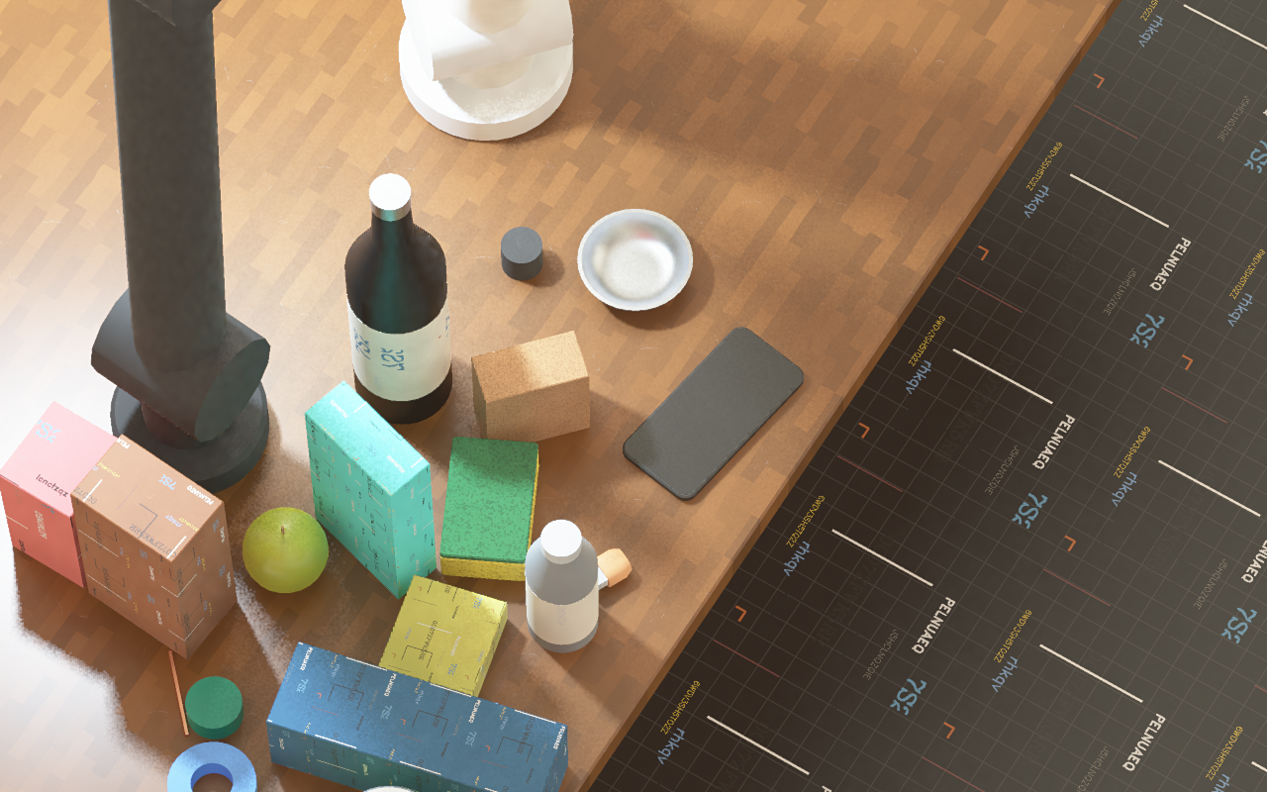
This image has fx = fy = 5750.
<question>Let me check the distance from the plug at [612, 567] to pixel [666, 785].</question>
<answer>About 0.65 m</answer>
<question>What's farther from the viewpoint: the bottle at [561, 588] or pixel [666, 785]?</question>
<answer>Pixel [666, 785]</answer>
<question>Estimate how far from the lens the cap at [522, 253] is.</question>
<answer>About 4.47 m</answer>
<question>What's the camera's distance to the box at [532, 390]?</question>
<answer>About 4.35 m</answer>
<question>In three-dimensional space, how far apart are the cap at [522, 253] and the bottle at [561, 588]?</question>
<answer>About 0.33 m</answer>
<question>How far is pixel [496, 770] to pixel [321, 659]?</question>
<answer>About 0.16 m</answer>
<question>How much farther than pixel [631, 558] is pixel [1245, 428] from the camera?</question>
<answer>About 0.75 m</answer>
